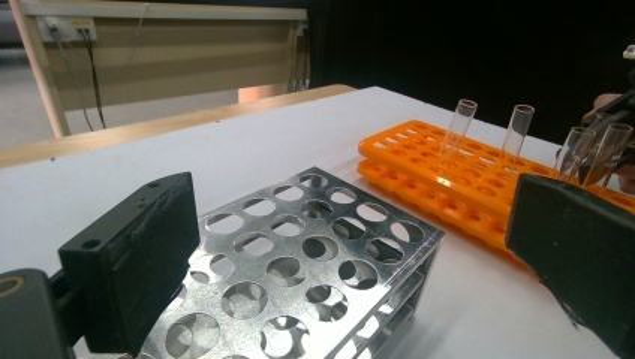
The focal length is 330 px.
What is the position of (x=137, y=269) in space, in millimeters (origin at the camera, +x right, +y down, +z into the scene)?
(-37, 18, 66)

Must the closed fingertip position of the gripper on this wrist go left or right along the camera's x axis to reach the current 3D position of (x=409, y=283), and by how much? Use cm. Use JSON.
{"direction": "right", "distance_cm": 4.4}

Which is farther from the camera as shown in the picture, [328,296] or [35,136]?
[35,136]

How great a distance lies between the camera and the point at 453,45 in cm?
118.2

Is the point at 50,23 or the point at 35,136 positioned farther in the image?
the point at 35,136

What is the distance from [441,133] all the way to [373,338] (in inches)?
11.58

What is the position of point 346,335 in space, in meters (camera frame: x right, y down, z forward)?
(0.012, 0.062, 0.128)

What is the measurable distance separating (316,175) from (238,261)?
0.094 metres

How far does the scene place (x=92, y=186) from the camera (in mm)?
316

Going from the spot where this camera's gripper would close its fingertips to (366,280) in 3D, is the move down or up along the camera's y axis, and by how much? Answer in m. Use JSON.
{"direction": "down", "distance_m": 0.047}

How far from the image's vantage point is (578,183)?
0.300 m

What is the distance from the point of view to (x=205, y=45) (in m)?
1.578

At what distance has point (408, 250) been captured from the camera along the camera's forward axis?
6.74 inches

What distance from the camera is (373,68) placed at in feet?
4.866

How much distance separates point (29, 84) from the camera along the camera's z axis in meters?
2.575

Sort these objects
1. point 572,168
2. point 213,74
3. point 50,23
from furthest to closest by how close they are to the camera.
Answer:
1. point 213,74
2. point 50,23
3. point 572,168

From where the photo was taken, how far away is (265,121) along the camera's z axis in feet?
1.629

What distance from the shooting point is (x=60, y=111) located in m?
1.322

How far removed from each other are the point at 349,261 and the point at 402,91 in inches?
53.31

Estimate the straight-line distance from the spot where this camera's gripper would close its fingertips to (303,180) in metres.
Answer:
0.115

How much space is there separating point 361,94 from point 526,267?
472 millimetres

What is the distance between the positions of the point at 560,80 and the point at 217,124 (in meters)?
1.024

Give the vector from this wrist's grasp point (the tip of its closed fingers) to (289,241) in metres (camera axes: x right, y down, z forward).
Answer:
(-0.024, 0.030, 0.056)

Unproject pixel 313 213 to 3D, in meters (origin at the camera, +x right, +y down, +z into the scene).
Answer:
(-0.002, 0.020, 0.196)

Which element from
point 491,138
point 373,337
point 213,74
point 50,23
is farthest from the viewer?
point 213,74

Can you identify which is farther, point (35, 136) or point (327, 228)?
point (35, 136)

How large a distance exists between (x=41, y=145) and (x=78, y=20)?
3.658 ft
